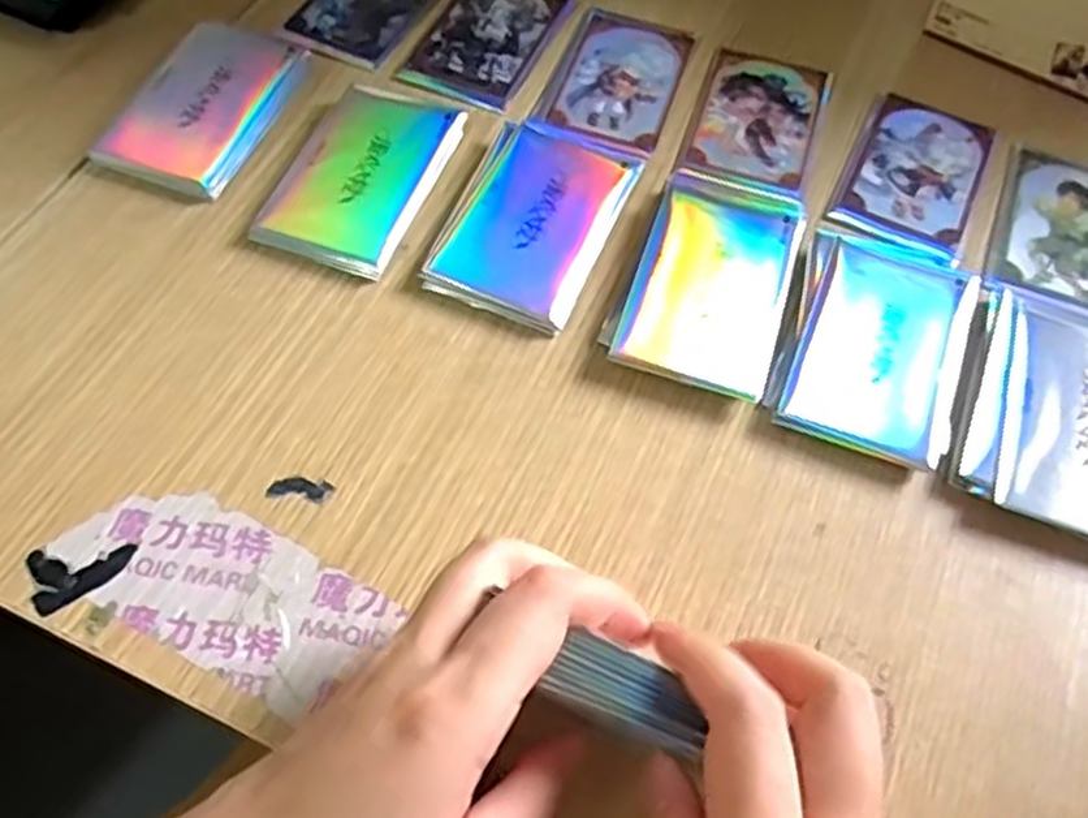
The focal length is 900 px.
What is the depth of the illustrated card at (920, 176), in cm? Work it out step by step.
Opposite edges: (935, 109), (889, 241)
Real size ≈ 6.4 cm
Size in pixels = sqrt((935 - 889)^2 + (241 - 109)^2) = 140 px
Distance from the camera = focal length * real size / size in pixels = 900 * 6.4 / 140 = 41.1 cm
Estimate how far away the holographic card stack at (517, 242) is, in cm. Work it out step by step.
Opposite edges: (569, 138), (483, 310)
Real size ≈ 8.2 cm
Size in pixels = sqrt((569 - 483)^2 + (310 - 138)^2) = 192 px
Distance from the camera = focal length * real size / size in pixels = 900 * 8.2 / 192 = 38.4 cm
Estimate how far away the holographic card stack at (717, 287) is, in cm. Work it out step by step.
Opposite edges: (738, 187), (683, 383)
Real size ≈ 8.4 cm
Size in pixels = sqrt((738 - 683)^2 + (383 - 187)^2) = 204 px
Distance from the camera = focal length * real size / size in pixels = 900 * 8.4 / 204 = 37.1 cm
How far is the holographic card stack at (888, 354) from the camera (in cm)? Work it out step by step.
Opposite edges: (917, 257), (854, 449)
Real size ≈ 8.1 cm
Size in pixels = sqrt((917 - 854)^2 + (449 - 257)^2) = 202 px
Distance from the camera = focal length * real size / size in pixels = 900 * 8.1 / 202 = 36.1 cm
